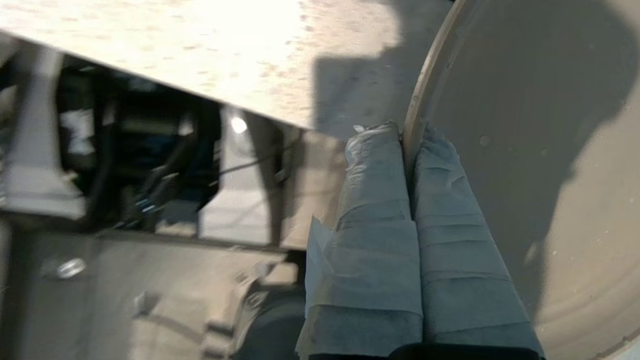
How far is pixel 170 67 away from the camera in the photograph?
0.252 m

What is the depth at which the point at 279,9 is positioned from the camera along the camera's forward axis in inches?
9.53

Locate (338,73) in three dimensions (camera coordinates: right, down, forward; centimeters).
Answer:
(1.1, -6.4, 25.7)

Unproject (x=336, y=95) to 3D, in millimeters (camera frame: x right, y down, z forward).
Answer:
(10, -52, 262)

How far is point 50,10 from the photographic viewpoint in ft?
0.786

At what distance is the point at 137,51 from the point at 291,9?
0.090 meters

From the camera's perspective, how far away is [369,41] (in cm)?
25.1

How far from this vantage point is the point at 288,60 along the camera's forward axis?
25.3 cm

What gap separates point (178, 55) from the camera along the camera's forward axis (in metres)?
0.250

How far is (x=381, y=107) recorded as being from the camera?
265mm

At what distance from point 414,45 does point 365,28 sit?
0.032m

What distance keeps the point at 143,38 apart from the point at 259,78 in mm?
67

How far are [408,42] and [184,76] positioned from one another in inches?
5.24

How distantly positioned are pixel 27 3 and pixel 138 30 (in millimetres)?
56

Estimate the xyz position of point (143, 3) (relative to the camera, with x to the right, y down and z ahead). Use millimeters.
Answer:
(-96, -96, 239)

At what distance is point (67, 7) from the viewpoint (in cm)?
23.9

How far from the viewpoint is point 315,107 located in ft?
0.865
